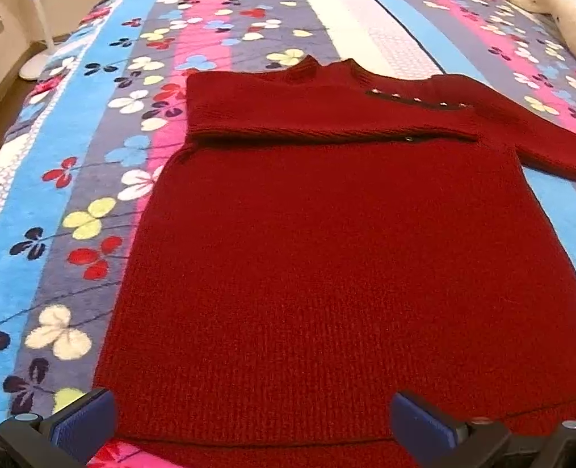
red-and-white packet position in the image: no red-and-white packet in this image
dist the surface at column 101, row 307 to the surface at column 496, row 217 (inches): 17.9
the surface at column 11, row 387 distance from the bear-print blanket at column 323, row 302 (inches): not visible
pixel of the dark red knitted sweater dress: column 326, row 275
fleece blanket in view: yes
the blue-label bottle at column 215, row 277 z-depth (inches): not in this picture
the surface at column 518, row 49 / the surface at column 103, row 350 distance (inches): 45.0
